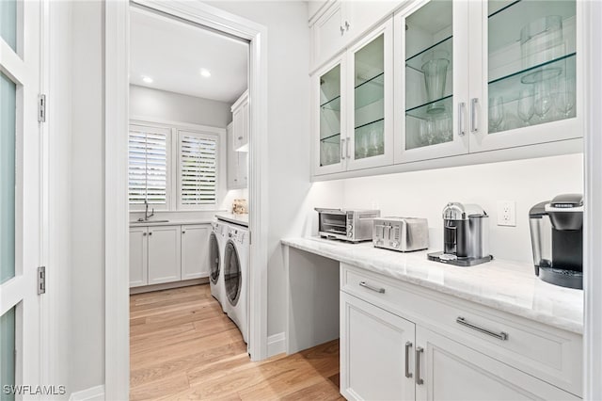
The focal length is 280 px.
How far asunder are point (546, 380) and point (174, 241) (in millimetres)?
3842

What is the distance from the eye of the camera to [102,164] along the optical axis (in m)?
1.54

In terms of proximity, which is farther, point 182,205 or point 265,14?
point 182,205

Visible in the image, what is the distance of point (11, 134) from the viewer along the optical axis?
907 millimetres

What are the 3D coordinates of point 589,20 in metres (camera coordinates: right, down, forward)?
(0.50, -0.31, 0.48)

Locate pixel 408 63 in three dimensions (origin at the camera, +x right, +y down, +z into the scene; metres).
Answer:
(0.60, -0.76, 1.55)

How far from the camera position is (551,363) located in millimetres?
785

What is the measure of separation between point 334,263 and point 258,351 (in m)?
0.87

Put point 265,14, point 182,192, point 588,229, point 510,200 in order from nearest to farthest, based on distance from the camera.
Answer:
point 588,229 < point 510,200 < point 265,14 < point 182,192

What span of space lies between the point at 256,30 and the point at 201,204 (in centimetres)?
285

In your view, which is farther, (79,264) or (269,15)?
(269,15)

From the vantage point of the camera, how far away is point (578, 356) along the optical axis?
2.40 feet

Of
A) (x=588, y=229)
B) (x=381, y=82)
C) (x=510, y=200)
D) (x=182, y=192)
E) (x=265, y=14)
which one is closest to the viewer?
(x=588, y=229)

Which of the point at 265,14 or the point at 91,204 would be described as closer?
the point at 91,204

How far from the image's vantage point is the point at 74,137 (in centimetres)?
147

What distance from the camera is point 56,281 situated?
1212mm

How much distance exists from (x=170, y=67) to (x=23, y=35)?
106 inches

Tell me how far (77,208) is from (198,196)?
110 inches

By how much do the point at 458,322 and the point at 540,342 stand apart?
24cm

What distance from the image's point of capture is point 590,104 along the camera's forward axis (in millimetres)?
480

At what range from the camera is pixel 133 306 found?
3.12 meters

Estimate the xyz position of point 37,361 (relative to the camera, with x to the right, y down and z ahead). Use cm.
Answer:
(-97, 60, 103)

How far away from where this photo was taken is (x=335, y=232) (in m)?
2.07
